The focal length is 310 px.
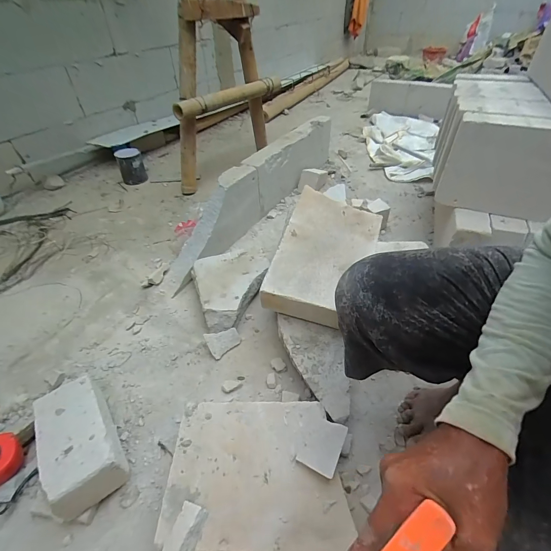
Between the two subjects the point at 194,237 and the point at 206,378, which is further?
the point at 194,237

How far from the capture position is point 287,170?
1174mm

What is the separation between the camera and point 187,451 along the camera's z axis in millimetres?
493

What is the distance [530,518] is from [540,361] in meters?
0.174

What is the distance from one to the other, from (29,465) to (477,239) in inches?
40.28

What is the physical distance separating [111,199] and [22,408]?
900mm

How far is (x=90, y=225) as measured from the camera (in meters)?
1.141

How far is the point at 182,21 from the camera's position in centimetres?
101.9

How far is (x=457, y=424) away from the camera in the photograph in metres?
0.245

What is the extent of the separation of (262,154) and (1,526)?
1.058 meters

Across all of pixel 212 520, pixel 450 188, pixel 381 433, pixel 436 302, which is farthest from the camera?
pixel 450 188

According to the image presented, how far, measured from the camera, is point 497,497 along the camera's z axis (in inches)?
8.20

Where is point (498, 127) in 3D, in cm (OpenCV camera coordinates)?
(47.0, -31.2, 65.0)

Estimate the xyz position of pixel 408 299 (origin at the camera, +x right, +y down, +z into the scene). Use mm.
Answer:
(148, 26, 343)

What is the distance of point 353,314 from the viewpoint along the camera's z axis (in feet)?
1.185

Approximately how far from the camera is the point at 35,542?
47.3 centimetres

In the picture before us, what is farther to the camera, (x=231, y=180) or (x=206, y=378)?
(x=231, y=180)

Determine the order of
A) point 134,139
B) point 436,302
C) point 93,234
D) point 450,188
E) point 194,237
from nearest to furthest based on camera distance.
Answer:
point 436,302 < point 450,188 < point 194,237 < point 93,234 < point 134,139

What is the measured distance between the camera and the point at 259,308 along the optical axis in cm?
81.8

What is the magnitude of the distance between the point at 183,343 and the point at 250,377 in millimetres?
190

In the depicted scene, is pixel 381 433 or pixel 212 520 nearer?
pixel 212 520

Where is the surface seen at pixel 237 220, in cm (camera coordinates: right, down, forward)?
(-12.5, -18.0, 100.8)

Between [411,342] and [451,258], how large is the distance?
0.364 ft
